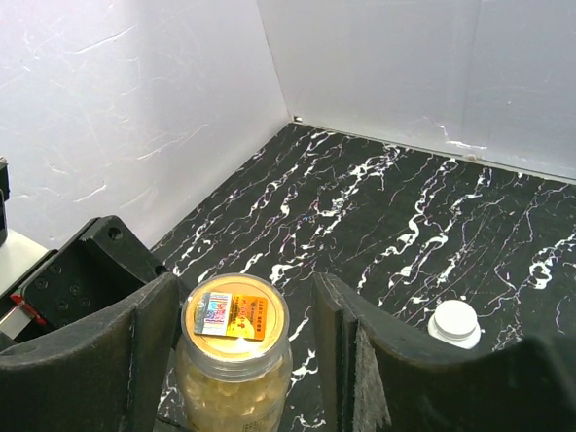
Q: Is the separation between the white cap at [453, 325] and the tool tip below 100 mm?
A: no
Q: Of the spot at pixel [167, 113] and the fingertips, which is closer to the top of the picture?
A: the spot at pixel [167, 113]
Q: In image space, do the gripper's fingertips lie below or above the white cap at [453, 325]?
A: above
